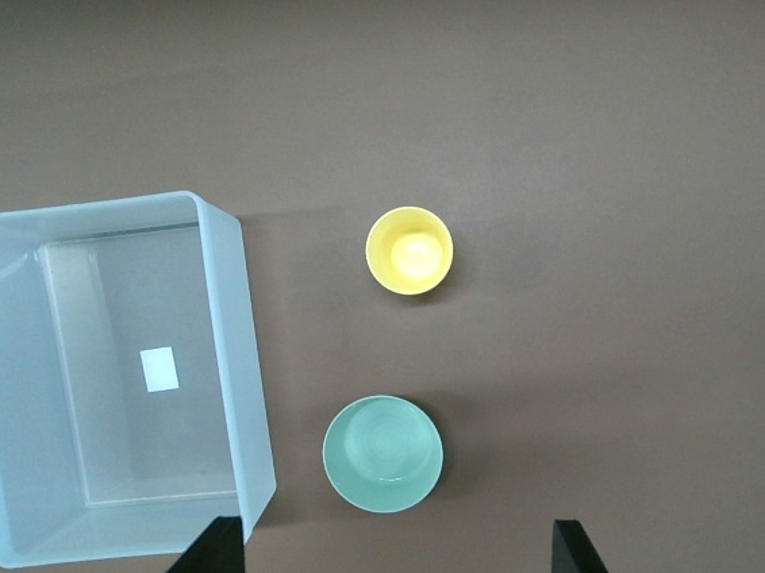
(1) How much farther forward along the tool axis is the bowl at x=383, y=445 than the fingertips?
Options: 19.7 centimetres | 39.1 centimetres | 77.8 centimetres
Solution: 39.1 centimetres
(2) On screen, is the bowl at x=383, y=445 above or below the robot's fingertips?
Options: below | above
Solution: above
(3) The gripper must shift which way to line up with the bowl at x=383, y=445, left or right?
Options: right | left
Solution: left
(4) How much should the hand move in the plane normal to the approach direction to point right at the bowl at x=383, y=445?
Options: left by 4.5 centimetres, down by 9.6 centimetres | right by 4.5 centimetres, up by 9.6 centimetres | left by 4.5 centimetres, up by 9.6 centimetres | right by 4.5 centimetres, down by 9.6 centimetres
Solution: left by 4.5 centimetres, down by 9.6 centimetres
